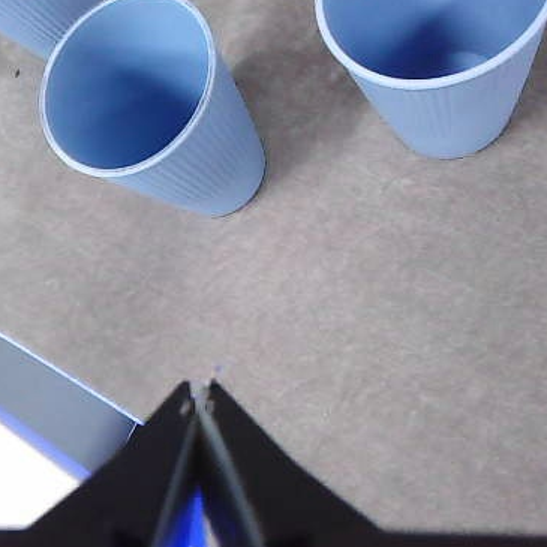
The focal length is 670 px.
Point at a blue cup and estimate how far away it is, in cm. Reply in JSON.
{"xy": [435, 0], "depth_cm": 30.3}
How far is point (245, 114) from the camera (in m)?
0.316
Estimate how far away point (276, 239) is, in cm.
35.5
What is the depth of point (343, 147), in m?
0.351
